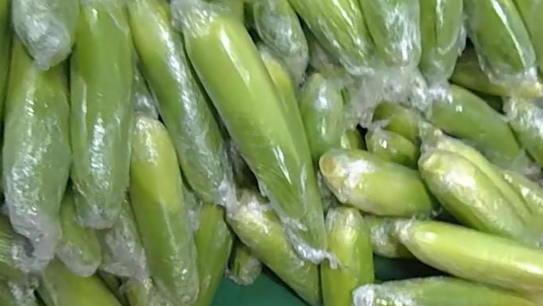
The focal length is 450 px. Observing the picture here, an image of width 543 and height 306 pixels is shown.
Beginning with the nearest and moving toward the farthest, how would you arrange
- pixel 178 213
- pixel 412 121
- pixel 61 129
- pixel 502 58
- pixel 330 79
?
pixel 61 129 → pixel 178 213 → pixel 330 79 → pixel 502 58 → pixel 412 121

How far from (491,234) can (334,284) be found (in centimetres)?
17.9

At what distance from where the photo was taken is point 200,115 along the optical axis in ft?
1.374

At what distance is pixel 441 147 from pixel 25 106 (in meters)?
0.443

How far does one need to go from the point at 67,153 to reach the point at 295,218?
0.699ft

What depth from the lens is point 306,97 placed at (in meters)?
0.485

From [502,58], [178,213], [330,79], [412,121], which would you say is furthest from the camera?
[412,121]

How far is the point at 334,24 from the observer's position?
43.6 cm

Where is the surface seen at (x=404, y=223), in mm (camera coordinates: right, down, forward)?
(150, 80, 515)

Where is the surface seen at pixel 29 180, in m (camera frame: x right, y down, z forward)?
(-0.180, 0.020, 0.321)

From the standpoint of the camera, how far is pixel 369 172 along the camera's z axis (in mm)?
449

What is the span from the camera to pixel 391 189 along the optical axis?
0.488 meters

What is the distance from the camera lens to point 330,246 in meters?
0.476

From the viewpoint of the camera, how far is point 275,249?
1.556 ft

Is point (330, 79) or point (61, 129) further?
point (330, 79)

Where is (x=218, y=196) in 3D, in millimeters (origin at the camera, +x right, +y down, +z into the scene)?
(-53, 44, 442)

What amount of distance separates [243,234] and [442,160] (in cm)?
23.4

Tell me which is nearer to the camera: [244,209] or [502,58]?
[244,209]

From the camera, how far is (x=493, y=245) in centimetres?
48.1

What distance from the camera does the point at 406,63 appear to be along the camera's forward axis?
41.3cm

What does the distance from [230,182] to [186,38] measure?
0.475 feet

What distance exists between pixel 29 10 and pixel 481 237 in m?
0.480

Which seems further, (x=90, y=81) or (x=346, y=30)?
(x=346, y=30)
